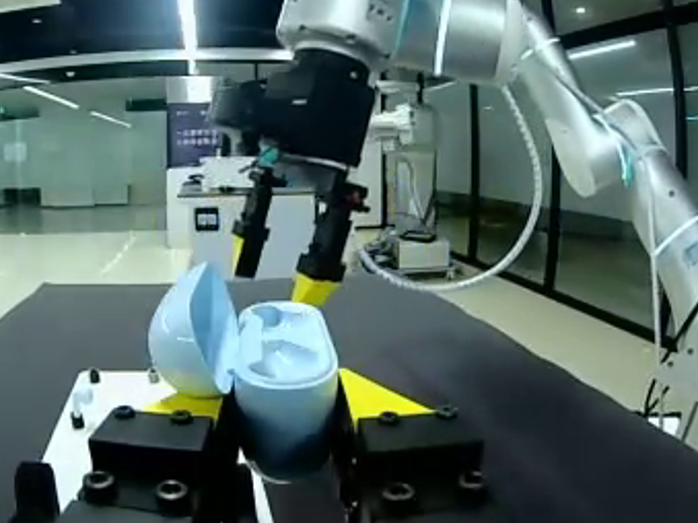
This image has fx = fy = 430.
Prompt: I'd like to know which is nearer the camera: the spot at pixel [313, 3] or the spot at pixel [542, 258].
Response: The spot at pixel [313, 3].

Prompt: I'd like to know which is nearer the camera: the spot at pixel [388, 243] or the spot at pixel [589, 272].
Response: The spot at pixel [589, 272].

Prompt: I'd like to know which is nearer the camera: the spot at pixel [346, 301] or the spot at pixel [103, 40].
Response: The spot at pixel [346, 301].

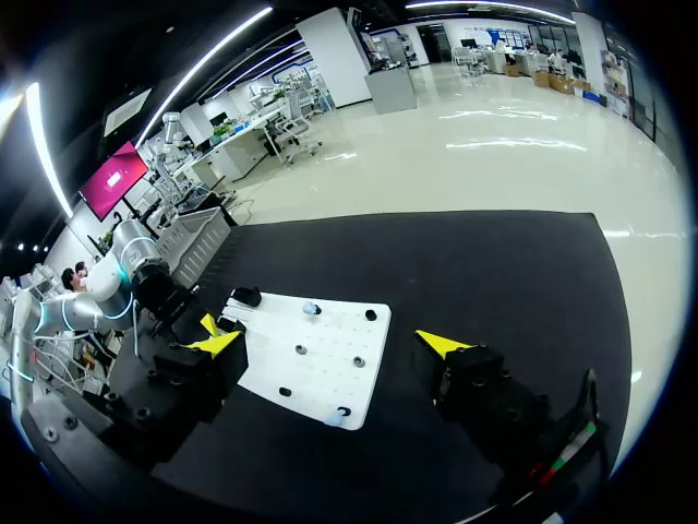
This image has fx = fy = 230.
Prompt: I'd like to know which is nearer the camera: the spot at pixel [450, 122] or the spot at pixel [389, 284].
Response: The spot at pixel [389, 284].

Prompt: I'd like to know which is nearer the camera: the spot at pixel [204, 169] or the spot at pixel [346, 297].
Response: The spot at pixel [346, 297].

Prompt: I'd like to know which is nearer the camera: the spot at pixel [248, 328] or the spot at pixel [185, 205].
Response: The spot at pixel [248, 328].

